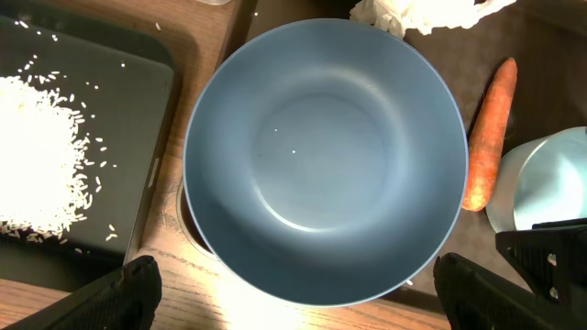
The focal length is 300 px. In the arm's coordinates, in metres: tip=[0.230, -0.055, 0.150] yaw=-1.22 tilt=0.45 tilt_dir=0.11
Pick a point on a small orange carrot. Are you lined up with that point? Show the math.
Small orange carrot: at (486, 142)
Going straight down, the gripper lands at: (273, 201)
Offset right in the picture ≈ 0.174 m
Offset up in the picture ≈ 0.051 m
Picture right, in the arm's axes = (cos(yaw), sin(yaw)) = (cos(-1.22), sin(-1.22)) = (0.344, -0.939)
Picture up, in the arm's axes = (-sin(yaw), cos(yaw)) = (0.939, 0.344)
Move = offset right × picture right + offset up × picture up = 0.174 × (0.344, -0.939) + 0.051 × (0.939, 0.344) = (0.108, -0.146) m
New position = tip + move = (0.230, -0.055) + (0.108, -0.146) = (0.338, -0.201) m
Length of the move = √(0.108² + (-0.146)²) = 0.182 m
Lined up (within 0.02 m)? 0.182 ≥ 0.02, so no
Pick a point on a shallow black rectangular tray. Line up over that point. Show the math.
Shallow black rectangular tray: at (131, 102)
Going straight down, the gripper lands at: (273, 201)
Offset right in the picture ≈ -0.114 m
Offset up in the picture ≈ 0.080 m
Picture right, in the arm's axes = (cos(yaw), sin(yaw)) = (cos(-1.22), sin(-1.22)) = (0.344, -0.939)
Picture up, in the arm's axes = (-sin(yaw), cos(yaw)) = (0.939, 0.344)
Move = offset right × picture right + offset up × picture up = -0.114 × (0.344, -0.939) + 0.080 × (0.939, 0.344) = (0.036, 0.135) m
New position = tip + move = (0.230, -0.055) + (0.036, 0.135) = (0.266, 0.080) m
Length of the move = √(0.036² + 0.135²) = 0.140 m
Lined up before the move (within 0.02 m)? 0.140 ≥ 0.02, so no
